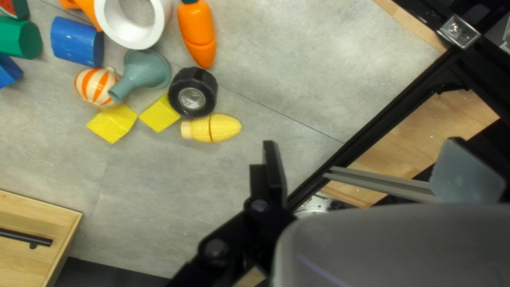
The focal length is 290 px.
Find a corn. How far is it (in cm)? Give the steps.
Location: (212, 128)
Edge pixels: (182, 136), (239, 122)
Apparent span = sqrt((239 - 182)^2 + (136 - 122)^2) = 59 px
True span: about 8.0 cm
Depth = focal length * true span / apparent span = 290 * 8.0 / 59 = 39.3 cm
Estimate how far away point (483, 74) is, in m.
0.281
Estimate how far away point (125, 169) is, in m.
0.480
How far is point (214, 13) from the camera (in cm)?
30.0
